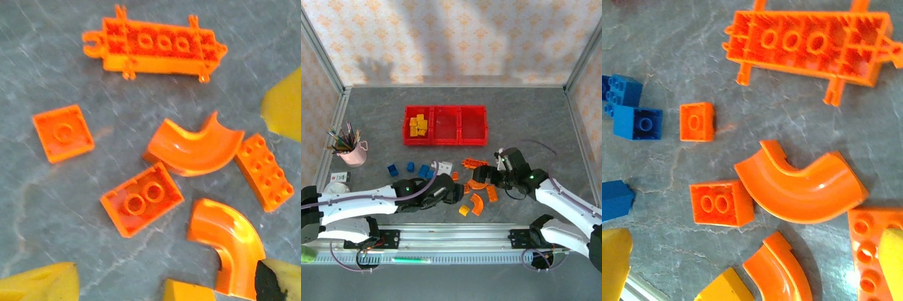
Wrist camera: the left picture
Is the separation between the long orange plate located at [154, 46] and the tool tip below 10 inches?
Yes
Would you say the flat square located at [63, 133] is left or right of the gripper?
Left
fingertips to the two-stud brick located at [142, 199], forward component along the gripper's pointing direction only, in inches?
Approx. 3.7 inches
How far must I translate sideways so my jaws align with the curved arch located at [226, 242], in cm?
Right by 4.6 centimeters
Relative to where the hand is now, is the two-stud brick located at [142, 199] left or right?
Left
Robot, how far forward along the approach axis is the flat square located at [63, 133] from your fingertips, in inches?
Approx. 4.5 inches
